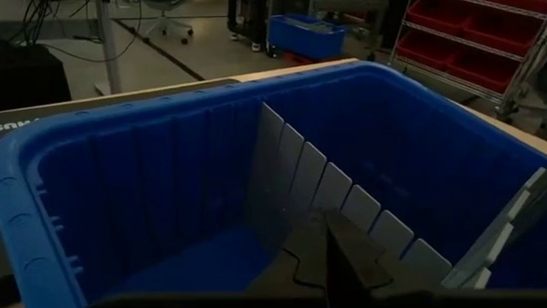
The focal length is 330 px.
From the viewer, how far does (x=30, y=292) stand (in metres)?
0.131

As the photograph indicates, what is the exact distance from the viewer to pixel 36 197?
0.173 meters

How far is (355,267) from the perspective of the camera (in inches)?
2.56

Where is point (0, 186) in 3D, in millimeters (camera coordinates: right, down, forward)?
(-137, 17, 170)

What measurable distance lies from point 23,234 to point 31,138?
3.09 inches

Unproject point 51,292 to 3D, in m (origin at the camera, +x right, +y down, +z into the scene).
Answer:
(-0.088, 0.055, 0.131)

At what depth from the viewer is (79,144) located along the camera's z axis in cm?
22.8

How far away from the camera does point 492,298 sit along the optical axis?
0.108 feet

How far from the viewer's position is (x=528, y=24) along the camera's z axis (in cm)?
251.3

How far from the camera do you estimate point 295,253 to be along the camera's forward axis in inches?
2.83

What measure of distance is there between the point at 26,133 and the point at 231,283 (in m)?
0.199

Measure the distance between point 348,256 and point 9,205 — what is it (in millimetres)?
170

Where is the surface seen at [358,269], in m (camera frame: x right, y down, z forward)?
(0.017, 0.024, 0.065)

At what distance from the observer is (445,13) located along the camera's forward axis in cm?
293.0

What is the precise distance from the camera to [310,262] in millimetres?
67

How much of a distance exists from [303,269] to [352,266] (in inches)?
0.42
